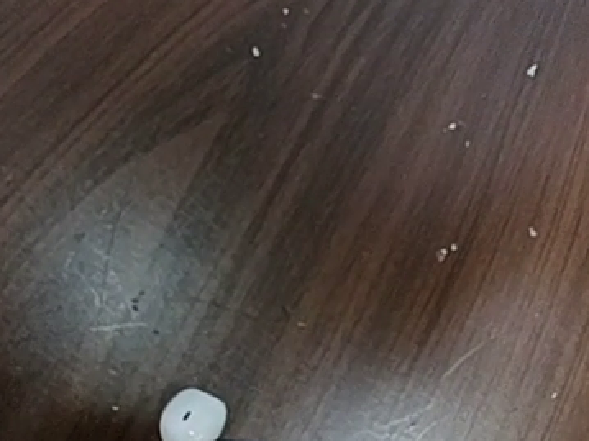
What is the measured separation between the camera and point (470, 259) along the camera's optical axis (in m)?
0.180

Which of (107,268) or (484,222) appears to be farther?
(484,222)

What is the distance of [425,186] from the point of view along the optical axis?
0.598 ft

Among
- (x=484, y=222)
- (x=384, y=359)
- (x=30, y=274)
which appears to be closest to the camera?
(x=30, y=274)

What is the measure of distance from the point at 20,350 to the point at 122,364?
0.027 m

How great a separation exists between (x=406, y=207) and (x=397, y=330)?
4.0 cm

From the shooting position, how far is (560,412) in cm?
17.5

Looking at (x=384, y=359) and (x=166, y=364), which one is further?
(x=384, y=359)

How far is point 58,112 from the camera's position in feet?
0.487

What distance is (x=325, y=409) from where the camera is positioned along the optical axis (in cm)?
15.0

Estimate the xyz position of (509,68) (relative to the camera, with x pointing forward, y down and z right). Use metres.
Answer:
(0.216, -0.065, 0.090)

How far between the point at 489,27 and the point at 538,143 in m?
0.056

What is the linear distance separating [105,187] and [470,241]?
0.389 ft

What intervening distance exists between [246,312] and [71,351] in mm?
49

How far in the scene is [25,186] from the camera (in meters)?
0.140

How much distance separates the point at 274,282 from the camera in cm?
15.6

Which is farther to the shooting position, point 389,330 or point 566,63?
point 566,63

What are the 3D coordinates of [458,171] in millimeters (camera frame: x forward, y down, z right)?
(189, -18, 58)

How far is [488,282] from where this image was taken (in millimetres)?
180

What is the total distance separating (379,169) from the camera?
0.178 m

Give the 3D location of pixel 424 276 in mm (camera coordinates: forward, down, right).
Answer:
(172, 18, 41)

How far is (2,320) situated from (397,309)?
114 mm

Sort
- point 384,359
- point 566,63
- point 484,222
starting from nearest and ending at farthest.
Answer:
point 384,359, point 484,222, point 566,63
